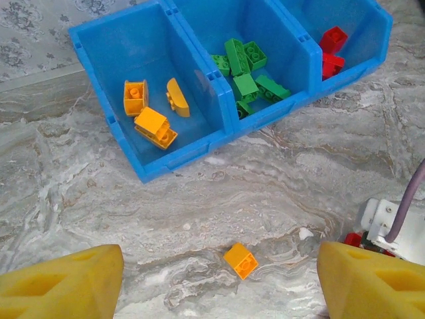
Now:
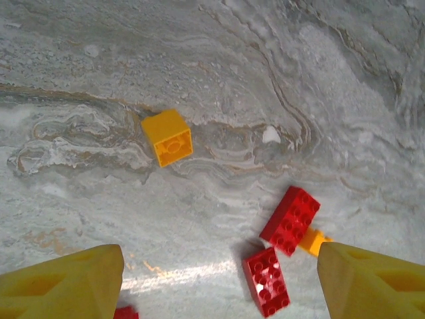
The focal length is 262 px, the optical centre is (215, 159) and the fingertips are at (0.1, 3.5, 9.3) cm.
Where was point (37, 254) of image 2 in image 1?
out of view
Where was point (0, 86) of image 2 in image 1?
[152, 262]
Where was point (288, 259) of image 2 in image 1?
out of view
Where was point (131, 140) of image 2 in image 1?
[221, 268]
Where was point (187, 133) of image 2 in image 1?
[250, 255]
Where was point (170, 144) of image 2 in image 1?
[243, 264]
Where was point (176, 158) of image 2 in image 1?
[249, 271]
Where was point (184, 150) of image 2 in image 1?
[252, 264]
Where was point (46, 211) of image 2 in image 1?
out of view
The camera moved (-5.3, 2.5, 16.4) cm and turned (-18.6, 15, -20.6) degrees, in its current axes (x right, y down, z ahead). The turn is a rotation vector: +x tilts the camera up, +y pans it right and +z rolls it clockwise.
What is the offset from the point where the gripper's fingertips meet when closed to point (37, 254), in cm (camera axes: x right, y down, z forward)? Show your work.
In image 1: out of view, so can't triangulate
Depth ≈ 20.0 cm
Right of the camera ≈ -13.8 cm
Down from the camera ≈ 7.3 cm
From the fingertips = (right, down, depth) - fingertips = (-13.8, 7.3, 20.0) - (0.1, 3.5, 9.3) = (-13.9, 3.8, 10.7) cm
Between the fingers? no
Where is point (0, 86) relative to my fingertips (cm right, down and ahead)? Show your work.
In image 1: (152, 262)
Lens distortion: small
With the camera's turn undone = (152, 262) rotated by (18.6, -15, 20.6) degrees = (60, 137)
Shift in x = 60 - 0 = 60 px
Pixels from centre = 60 - 215 = -155 px
Depth = (focal length × move right - pixels from centre × move ahead) / shift = (262 × (-5.3) - (-155) × 16.4) / 60 = (-1388.6 - (-2542)) / 60 = 1153.4 / 60 = 19.2 cm
Right of the camera ≈ -16.0 cm
Down from the camera ≈ -5.4 cm
From the fingertips = (right, down, depth) - fingertips = (-16.0, -5.4, 19.2) - (0.1, 3.5, 9.3) = (-16.1, -8.9, 9.9) cm
Between the fingers? no
